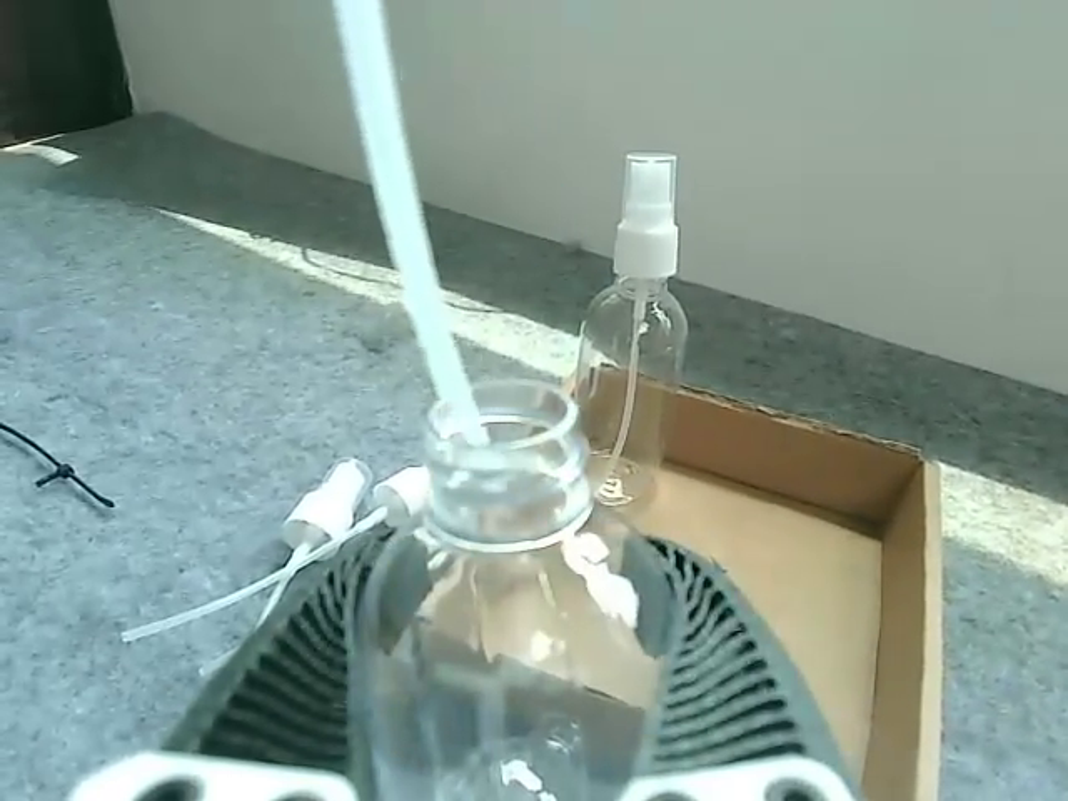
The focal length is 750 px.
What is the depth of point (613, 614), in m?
0.100
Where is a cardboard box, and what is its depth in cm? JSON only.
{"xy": [818, 516], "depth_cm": 32.7}
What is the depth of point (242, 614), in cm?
27.2
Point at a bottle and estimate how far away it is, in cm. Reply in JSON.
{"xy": [631, 337], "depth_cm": 28.1}
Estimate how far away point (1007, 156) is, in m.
0.379
